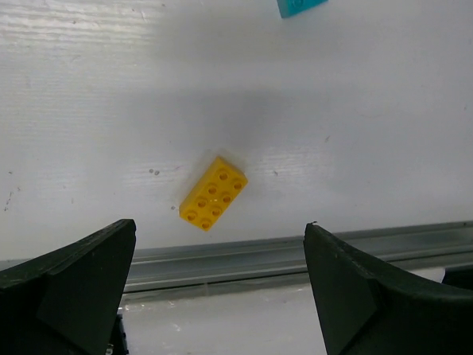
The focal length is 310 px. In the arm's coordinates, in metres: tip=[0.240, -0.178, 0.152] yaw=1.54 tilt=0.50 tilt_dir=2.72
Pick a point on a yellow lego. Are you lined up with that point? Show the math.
Yellow lego: pixel (222, 182)
Spot straight below the gripper: (192, 147)
Gap right in the picture ≈ 0.024 m
Gap up in the picture ≈ -0.028 m
Picture right, in the arm's axes = (cos(yaw), sin(yaw)) = (cos(1.54), sin(1.54)) = (0.031, 1.000)
Picture up, in the arm's axes = (-sin(yaw), cos(yaw)) = (-1.000, 0.031)
Move = gap right * picture right + gap up * picture up = 0.024 * (0.031, 1.000) + (-0.028) * (-1.000, 0.031) = (0.029, 0.023) m
Target = tip + move = (0.240, -0.178) + (0.029, 0.023) = (0.269, -0.155) m
Length of the move = sqrt(0.029^2 + 0.023^2) = 0.037 m
Lined up (within 0.02 m)? 0.037 >= 0.02, so no
